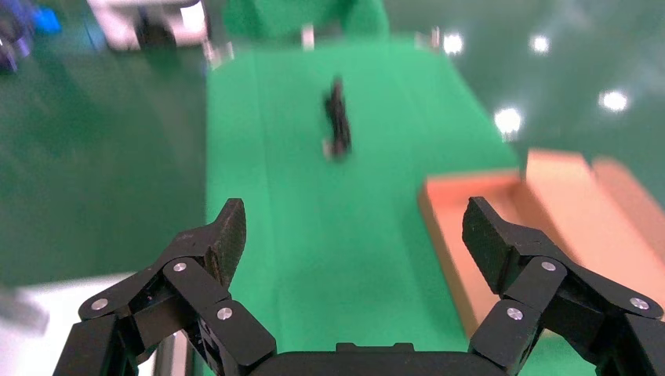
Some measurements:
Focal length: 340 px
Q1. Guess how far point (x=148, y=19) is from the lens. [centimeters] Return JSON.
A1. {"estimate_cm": 209.0}

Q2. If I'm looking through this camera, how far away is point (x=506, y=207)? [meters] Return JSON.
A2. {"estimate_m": 0.603}

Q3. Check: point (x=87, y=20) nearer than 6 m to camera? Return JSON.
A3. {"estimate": true}

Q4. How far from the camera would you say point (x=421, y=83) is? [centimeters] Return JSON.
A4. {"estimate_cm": 82.3}

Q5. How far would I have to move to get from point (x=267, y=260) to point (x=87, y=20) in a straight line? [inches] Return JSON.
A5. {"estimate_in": 109.4}

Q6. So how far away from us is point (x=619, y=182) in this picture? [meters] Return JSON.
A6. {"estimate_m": 0.623}

